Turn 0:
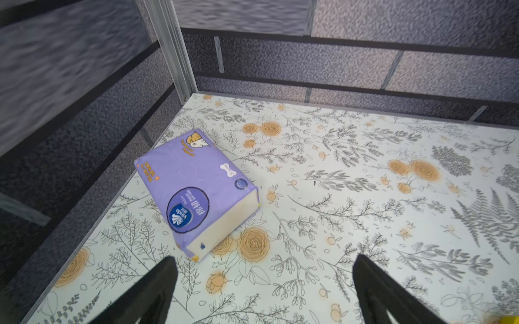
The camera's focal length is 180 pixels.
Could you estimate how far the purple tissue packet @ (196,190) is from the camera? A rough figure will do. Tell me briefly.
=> About 0.20 metres from the camera.
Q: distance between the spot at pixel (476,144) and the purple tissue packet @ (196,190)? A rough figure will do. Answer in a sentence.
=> The distance is about 0.48 metres.
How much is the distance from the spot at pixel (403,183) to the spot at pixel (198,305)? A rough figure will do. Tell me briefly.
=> Straight line: 0.32 metres.
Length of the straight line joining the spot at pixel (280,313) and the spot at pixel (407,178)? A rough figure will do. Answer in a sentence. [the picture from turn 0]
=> The distance is about 0.26 metres.
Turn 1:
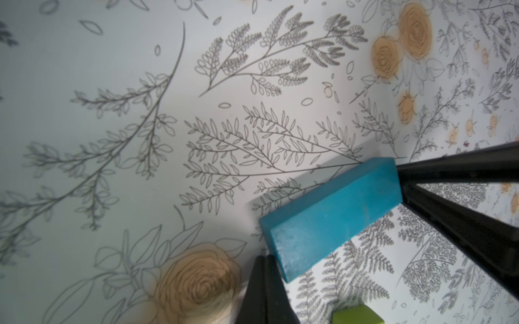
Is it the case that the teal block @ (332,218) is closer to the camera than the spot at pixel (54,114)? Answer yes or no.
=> no
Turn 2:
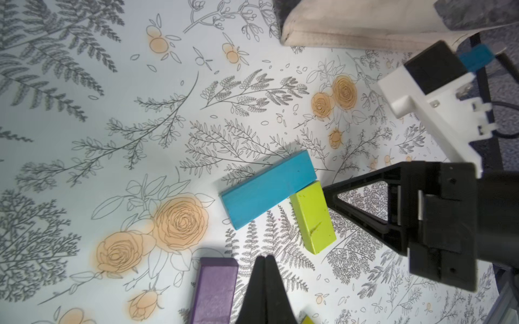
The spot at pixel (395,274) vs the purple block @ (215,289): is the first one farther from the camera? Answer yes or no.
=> yes
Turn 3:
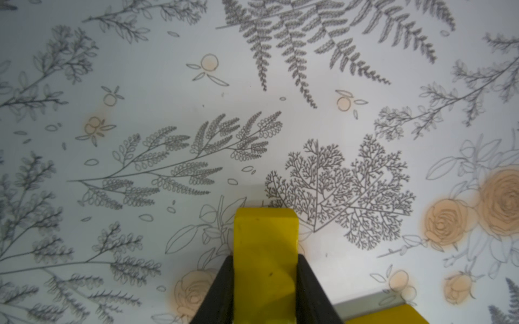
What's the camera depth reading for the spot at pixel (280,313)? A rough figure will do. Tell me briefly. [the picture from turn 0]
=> Somewhere near 0.19 metres.
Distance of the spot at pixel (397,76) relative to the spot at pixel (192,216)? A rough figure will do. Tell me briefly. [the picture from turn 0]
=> About 0.44 metres apart.
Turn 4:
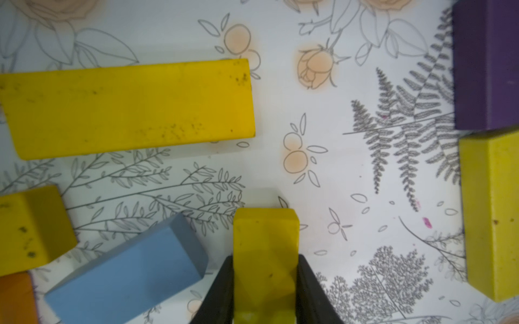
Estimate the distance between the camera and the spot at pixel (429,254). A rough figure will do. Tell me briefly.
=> Estimated at 0.11 metres.
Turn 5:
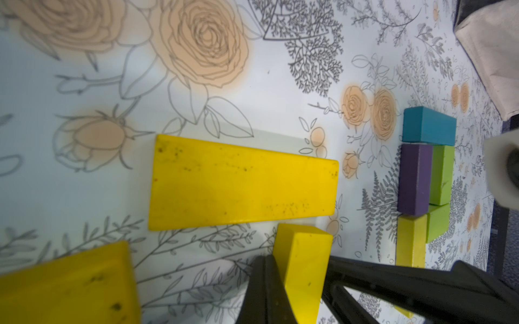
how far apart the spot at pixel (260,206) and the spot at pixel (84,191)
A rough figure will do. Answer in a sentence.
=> I'd say 0.06 metres.
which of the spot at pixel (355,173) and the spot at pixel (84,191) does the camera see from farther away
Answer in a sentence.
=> My answer is the spot at pixel (355,173).
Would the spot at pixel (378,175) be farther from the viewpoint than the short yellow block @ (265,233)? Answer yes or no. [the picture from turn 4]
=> yes
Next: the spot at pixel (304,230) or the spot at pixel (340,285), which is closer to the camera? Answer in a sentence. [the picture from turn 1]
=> The spot at pixel (304,230) is closer to the camera.
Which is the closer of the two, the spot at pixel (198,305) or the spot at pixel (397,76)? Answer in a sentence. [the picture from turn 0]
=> The spot at pixel (198,305) is closer.
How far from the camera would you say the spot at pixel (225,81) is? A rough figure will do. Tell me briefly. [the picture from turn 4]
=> 0.07 metres from the camera.
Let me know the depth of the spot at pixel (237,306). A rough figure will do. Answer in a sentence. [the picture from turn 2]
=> The depth is 0.06 metres.
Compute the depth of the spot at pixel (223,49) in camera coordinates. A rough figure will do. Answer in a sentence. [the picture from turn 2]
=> That's 0.16 metres.
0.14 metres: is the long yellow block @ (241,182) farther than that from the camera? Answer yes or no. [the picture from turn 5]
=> no
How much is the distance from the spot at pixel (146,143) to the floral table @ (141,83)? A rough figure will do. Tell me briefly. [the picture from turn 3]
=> Best guess: 0.03 metres.
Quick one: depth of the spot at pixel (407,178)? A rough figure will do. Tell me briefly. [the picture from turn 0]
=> About 0.29 metres.
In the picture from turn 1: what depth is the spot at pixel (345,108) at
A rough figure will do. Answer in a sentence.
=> I'd say 0.12 metres.
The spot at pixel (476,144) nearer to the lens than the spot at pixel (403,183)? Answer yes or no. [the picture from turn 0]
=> no
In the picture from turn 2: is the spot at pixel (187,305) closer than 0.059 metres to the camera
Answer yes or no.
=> no
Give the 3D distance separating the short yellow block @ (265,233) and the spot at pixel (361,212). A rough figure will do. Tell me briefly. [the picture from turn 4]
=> Looks like 0.06 metres.
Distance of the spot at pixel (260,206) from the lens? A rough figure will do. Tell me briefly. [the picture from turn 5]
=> 0.08 metres.
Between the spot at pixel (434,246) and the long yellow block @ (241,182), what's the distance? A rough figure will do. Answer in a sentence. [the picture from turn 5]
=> They're about 0.30 metres apart.
